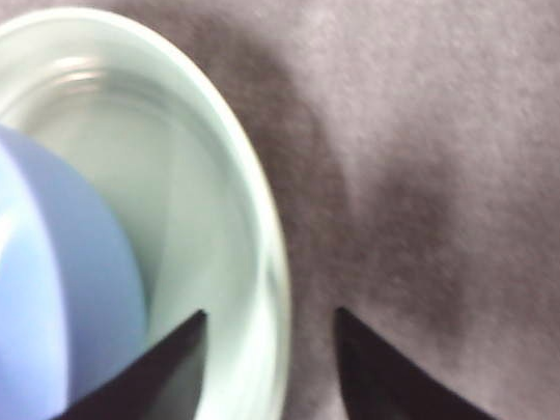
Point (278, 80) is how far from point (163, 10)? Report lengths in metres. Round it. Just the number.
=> 0.06
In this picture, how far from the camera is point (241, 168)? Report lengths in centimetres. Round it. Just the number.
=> 13
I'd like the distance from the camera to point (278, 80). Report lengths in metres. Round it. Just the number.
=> 0.15
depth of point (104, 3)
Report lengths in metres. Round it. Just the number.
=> 0.18
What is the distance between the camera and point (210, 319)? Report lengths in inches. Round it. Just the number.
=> 6
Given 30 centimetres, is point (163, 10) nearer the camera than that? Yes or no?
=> yes
